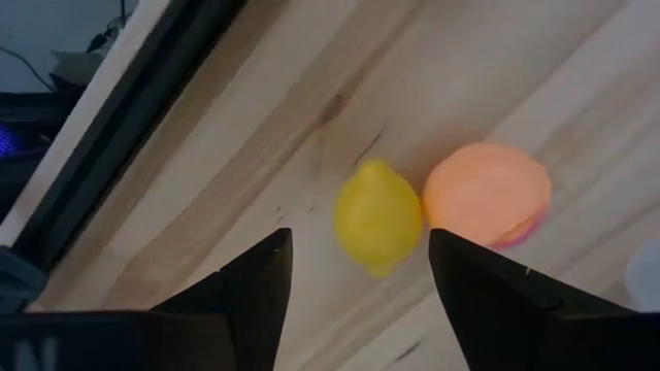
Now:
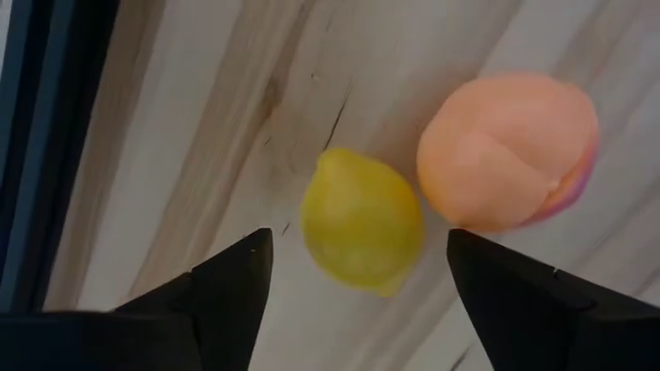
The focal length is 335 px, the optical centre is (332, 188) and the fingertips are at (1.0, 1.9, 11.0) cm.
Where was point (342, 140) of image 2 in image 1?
[377, 153]
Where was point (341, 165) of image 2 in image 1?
[380, 173]
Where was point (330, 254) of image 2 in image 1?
[350, 234]
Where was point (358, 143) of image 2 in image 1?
[388, 158]
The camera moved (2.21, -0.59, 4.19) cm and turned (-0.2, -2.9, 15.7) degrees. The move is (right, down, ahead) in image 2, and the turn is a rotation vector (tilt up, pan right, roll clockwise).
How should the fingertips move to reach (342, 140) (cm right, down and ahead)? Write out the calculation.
Match in image 1: (377, 153)
Lens distortion: small
Without the rotation = (377, 153) rotated by (0.2, 2.9, -15.7) degrees = (383, 138)
Disparity in x = 383 − 342 = 41 px
Pixels from centre = 383 − 332 = 51 px
Depth = (focal length × move right − pixels from centre × move ahead) / disparity = (335 × 2.21 − 51 × 4.19) / 41 = (740.35 − 213.69) / 41 = 526.66 / 41 = 12.8 cm
Right of the camera = (x − centre x) × depth / focal length = (342 − 332) × 12.8 / 335 = 0.4 cm
Down from the camera = (y − centre y) × depth / focal length = (140 − 188) × 12.8 / 335 = -1.8 cm
Offset = (right, down, depth) − fingertips = (0.4, -1.8, 12.8) − (1.0, 1.9, 11.0) = (-0.6, -3.7, 1.8) cm
Is that point where the fingertips would close? no
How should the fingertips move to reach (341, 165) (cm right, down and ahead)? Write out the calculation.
Match in image 1: (380, 173)
Lens distortion: small
Without the rotation = (380, 173) rotated by (0.2, 2.9, -15.7) degrees = (391, 157)
Disparity in x = 391 − 341 = 50 px
Pixels from centre = 391 − 332 = 59 px
Depth = (focal length × move right − pixels from centre × move ahead) / disparity = (335 × 2.21 − 59 × 4.19) / 50 = (740.35 − 247.21) / 50 = 493.14 / 50 = 9.9 cm
Right of the camera = (x − centre x) × depth / focal length = (341 − 332) × 9.9 / 335 = 0.3 cm
Down from the camera = (y − centre y) × depth / focal length = (165 − 188) × 9.9 / 335 = -0.7 cm
Offset = (right, down, depth) − fingertips = (0.3, -0.7, 9.9) − (1.0, 1.9, 11.0) = (-0.7, -2.6, -1.1) cm
Is that point where the fingertips would close? no
